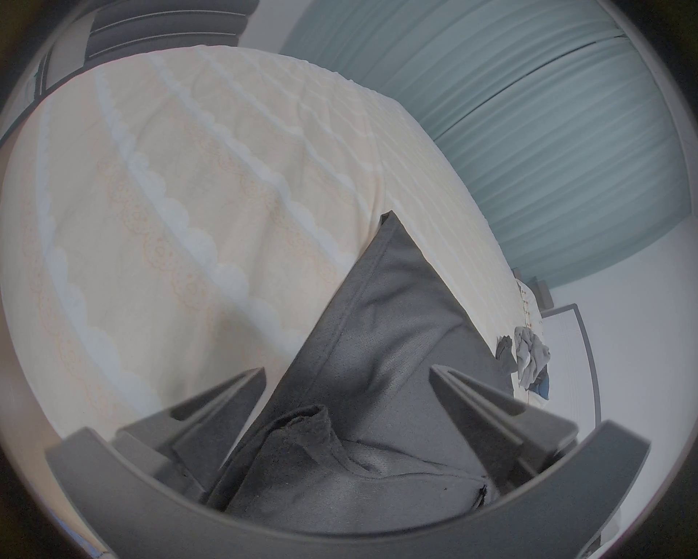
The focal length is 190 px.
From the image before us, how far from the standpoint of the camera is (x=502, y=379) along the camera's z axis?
328 millimetres

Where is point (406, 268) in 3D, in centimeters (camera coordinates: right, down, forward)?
(5.9, -1.2, 18.4)

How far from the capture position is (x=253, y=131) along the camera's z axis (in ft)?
0.465

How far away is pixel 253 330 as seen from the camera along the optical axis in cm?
9.8

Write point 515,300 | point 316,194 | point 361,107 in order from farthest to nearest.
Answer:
point 515,300 → point 361,107 → point 316,194

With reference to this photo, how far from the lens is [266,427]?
0.263 feet

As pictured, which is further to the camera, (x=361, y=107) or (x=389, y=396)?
(x=361, y=107)

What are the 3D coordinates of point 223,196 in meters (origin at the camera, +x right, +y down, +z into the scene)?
(-0.085, -0.057, 0.107)

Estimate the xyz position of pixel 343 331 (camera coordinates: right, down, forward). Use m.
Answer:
(-0.003, 0.035, 0.126)

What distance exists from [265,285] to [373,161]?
9.43 inches

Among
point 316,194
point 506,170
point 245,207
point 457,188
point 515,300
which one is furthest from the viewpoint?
point 506,170

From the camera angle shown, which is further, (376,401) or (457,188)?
(457,188)

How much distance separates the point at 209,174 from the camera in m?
0.104

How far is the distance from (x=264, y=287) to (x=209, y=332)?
0.041 metres

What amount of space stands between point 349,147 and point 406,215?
12.6cm

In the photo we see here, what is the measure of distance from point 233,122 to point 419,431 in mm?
341

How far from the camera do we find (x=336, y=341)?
0.393 feet

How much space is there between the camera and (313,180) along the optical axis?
165mm

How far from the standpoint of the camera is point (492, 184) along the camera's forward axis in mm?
1083

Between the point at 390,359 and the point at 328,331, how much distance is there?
58 mm

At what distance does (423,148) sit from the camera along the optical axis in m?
0.578

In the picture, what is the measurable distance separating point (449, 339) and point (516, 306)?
3.181 ft
